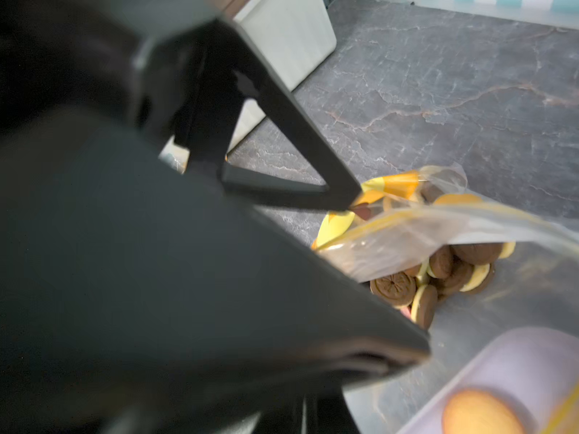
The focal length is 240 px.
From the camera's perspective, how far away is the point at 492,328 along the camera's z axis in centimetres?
16.4

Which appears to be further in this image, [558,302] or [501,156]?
[501,156]

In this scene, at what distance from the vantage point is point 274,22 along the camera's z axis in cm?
32.1

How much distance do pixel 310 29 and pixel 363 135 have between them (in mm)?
184

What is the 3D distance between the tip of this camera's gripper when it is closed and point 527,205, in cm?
20.6

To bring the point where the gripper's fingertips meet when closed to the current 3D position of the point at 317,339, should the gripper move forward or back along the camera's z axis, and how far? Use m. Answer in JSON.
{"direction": "back", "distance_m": 0.050}

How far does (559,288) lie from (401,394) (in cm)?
12.5

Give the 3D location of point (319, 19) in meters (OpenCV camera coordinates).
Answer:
(0.045, -0.270, 0.347)

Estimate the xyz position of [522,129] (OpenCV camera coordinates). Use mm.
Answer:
(204, -72, 201)

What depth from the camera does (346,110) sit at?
0.326 metres

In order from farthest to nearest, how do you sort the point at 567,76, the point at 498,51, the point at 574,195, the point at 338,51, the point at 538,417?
the point at 338,51 > the point at 498,51 > the point at 567,76 > the point at 574,195 > the point at 538,417

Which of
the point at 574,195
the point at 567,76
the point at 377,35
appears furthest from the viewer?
the point at 377,35

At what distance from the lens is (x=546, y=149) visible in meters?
0.186

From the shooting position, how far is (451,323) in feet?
0.581

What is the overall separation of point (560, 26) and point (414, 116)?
14.6cm

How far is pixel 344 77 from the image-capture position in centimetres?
35.5

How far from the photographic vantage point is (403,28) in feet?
1.081

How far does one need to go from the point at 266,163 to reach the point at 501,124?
0.282 meters

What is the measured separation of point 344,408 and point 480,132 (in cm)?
25.8

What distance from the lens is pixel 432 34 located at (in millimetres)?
296

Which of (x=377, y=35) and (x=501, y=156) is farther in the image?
(x=377, y=35)

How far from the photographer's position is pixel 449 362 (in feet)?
0.555

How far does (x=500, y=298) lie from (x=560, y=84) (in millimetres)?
186

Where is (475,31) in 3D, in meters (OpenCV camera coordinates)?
(0.215, -0.200, 0.264)

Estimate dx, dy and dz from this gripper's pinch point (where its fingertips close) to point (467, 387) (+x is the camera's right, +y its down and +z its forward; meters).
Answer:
(0.111, 0.056, 0.060)

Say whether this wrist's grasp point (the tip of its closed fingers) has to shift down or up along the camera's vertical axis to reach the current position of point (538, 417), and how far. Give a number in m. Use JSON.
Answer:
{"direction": "down", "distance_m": 0.061}

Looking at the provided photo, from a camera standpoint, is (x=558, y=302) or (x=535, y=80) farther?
(x=535, y=80)
